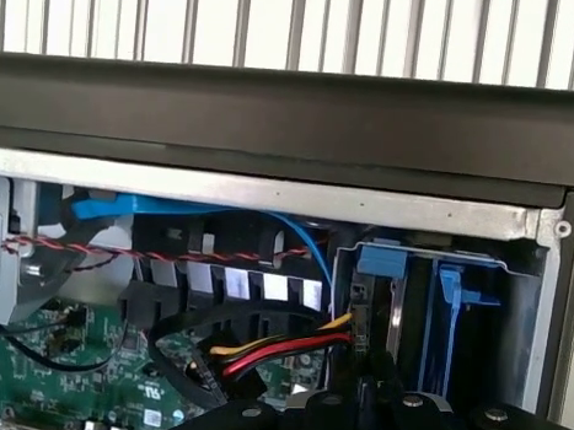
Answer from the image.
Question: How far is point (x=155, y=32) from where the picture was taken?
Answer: It's roughly 37.0 cm from the lens.

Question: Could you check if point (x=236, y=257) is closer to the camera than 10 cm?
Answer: no

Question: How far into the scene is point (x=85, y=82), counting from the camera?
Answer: I'd estimate 18.3 cm.

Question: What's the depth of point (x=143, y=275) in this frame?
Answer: About 26.5 cm from the camera.

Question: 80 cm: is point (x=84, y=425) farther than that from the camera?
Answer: no

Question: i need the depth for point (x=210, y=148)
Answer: Its depth is about 17.0 cm.

